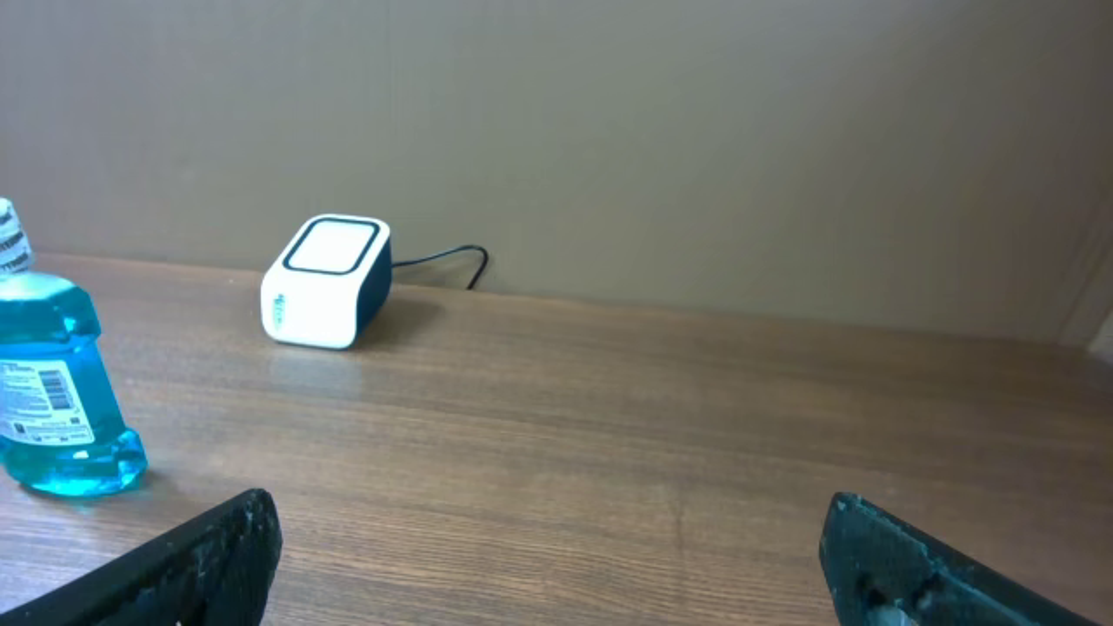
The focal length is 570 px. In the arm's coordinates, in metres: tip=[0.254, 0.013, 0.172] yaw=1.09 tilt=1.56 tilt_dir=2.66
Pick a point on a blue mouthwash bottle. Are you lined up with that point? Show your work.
Blue mouthwash bottle: pixel (75, 454)
Going straight down, the gripper lands: below the image
Offset right in the image: about -0.266 m
Offset up in the image: about 0.181 m
Image right, in the arm's axes = (cos(yaw), sin(yaw)) = (cos(1.09), sin(1.09)) = (0.462, 0.887)
Image up, in the arm's axes = (-sin(yaw), cos(yaw)) = (-0.887, 0.462)
Move = offset right * image right + offset up * image up = -0.266 * (0.462, 0.887) + 0.181 * (-0.887, 0.462) = (-0.283, -0.152) m
New position = tip + move = (0.254, 0.013) + (-0.283, -0.152) = (-0.029, -0.139) m
Length of the move = sqrt((-0.283)^2 + (-0.152)^2) = 0.321 m
Lined up (within 0.02 m)? 0.321 >= 0.02, so no
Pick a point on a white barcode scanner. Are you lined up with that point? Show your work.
White barcode scanner: pixel (326, 279)
Going straight down, the gripper lands: below the image
Offset right in the image: about -0.194 m
Offset up in the image: about 0.385 m
Image right, in the arm's axes = (cos(yaw), sin(yaw)) = (cos(1.09), sin(1.09)) = (0.462, 0.887)
Image up, in the arm's axes = (-sin(yaw), cos(yaw)) = (-0.887, 0.462)
Move = offset right * image right + offset up * image up = -0.194 * (0.462, 0.887) + 0.385 * (-0.887, 0.462) = (-0.431, 0.006) m
New position = tip + move = (0.254, 0.013) + (-0.431, 0.006) = (-0.177, 0.019) m
Length of the move = sqrt((-0.431)^2 + 0.006^2) = 0.431 m
Lined up (within 0.02 m)? 0.431 >= 0.02, so no
